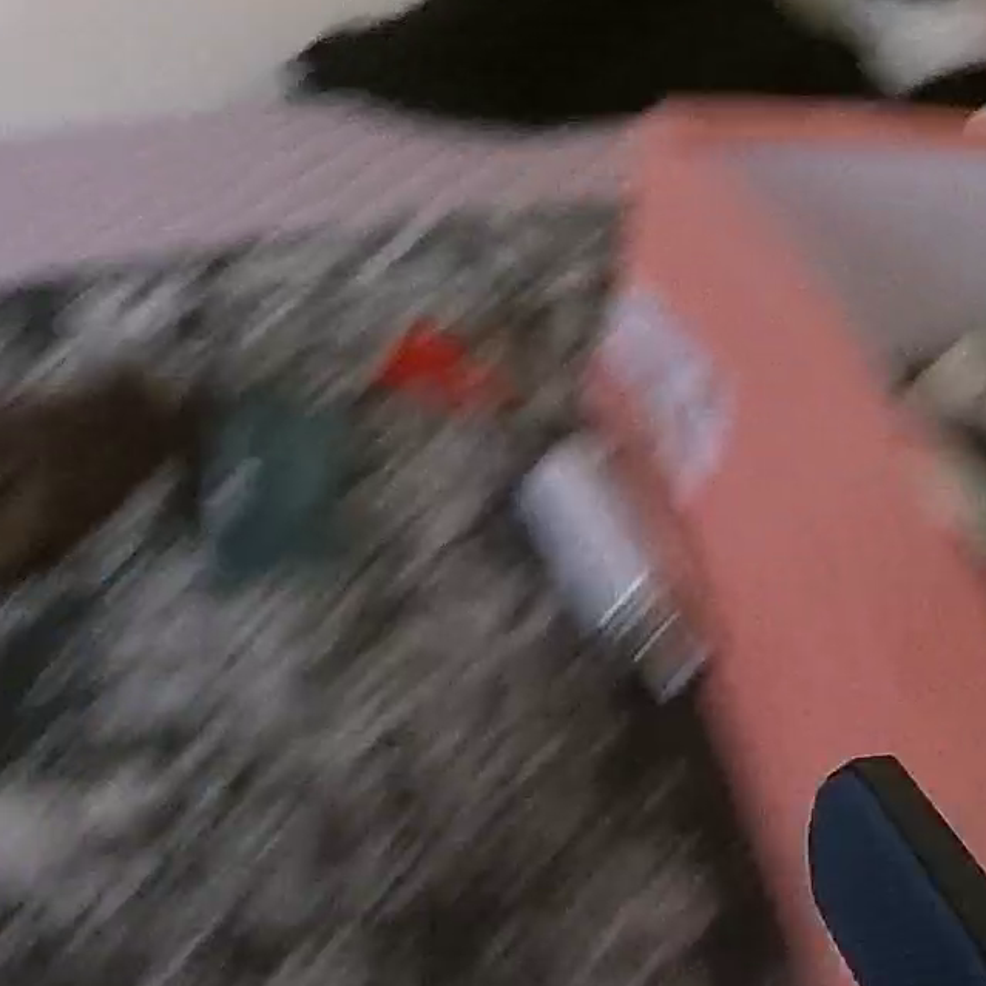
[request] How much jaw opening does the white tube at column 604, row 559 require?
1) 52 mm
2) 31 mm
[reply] 2
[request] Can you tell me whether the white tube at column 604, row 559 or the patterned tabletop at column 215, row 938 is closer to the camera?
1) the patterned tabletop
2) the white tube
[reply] 1
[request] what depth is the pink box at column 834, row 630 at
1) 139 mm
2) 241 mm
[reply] 2
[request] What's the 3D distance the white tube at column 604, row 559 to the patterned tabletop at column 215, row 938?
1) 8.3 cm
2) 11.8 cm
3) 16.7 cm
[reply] 3
